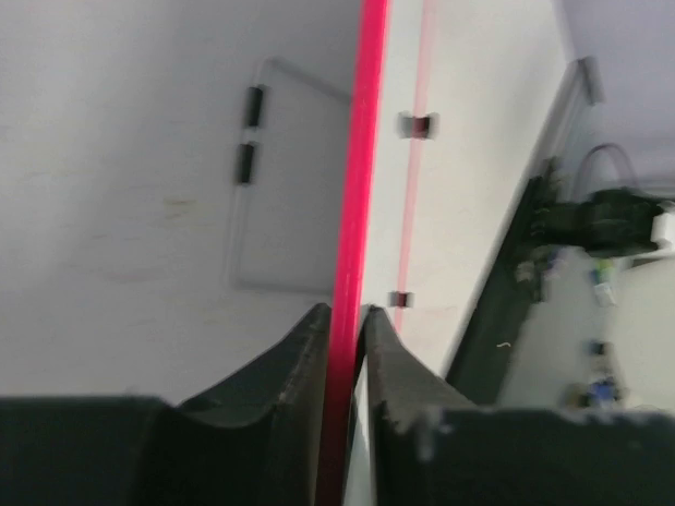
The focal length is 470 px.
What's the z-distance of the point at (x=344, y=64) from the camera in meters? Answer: 0.362
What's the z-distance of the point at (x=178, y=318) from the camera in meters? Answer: 0.285
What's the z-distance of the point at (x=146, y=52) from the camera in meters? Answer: 0.256
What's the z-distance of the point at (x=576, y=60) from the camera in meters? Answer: 0.736
